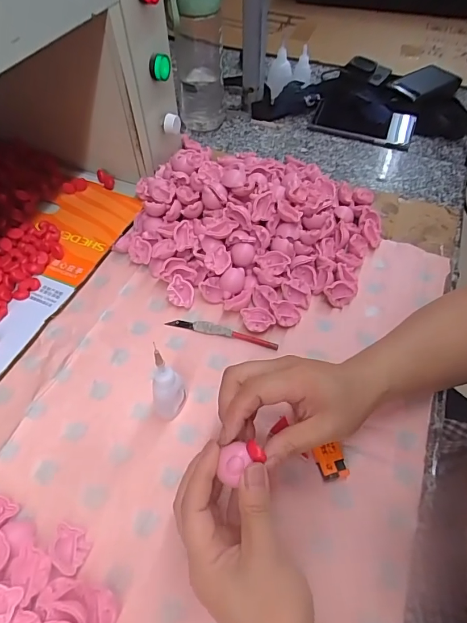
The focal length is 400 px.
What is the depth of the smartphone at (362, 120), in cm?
66.7
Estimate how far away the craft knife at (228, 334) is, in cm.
43.1
